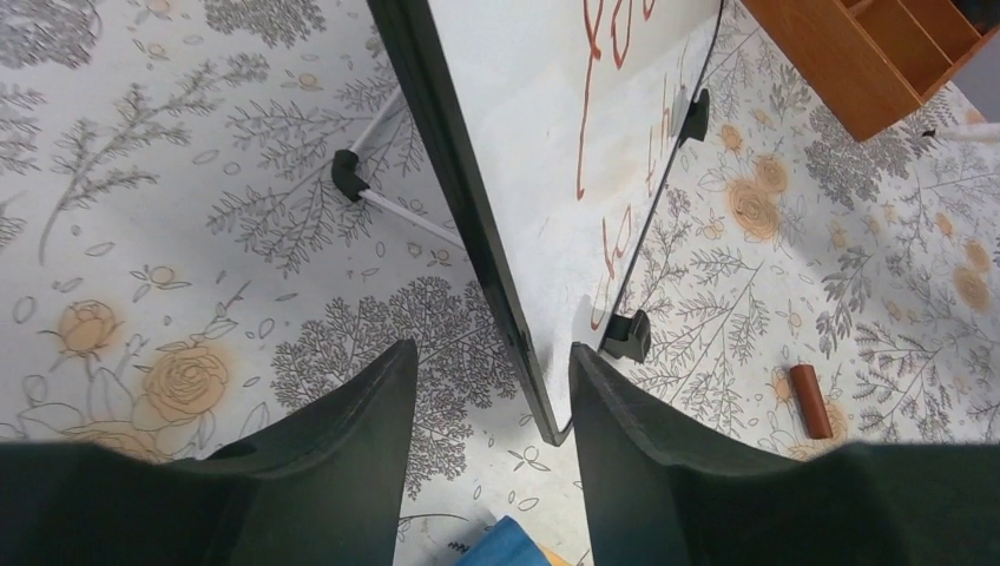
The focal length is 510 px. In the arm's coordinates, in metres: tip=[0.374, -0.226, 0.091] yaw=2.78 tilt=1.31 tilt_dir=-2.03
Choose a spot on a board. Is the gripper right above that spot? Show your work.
Board: at (550, 85)
Going straight down, the gripper lands at: (495, 351)
Gap right in the image ≈ -0.013 m, ignoring height (the point only appears right of the landing spot because of the viewpoint)
Gap up in the image ≈ 0.036 m
Image right, in the arm's axes = (cos(yaw), sin(yaw)) = (cos(2.78), sin(2.78)) = (-0.935, 0.354)
Image up, in the arm's axes = (-sin(yaw), cos(yaw)) = (-0.354, -0.935)
Move = gap right * image right + gap up * image up = -0.013 * (-0.935, 0.354) + 0.036 * (-0.354, -0.935) = (-0.001, -0.038) m
Goal = tip + move = (0.374, -0.226) + (-0.001, -0.038) = (0.373, -0.264) m
Length of the move = sqrt((-0.001)^2 + (-0.038)^2) = 0.038 m
Lined up (within 0.02 m)? 0.038 >= 0.02, so no
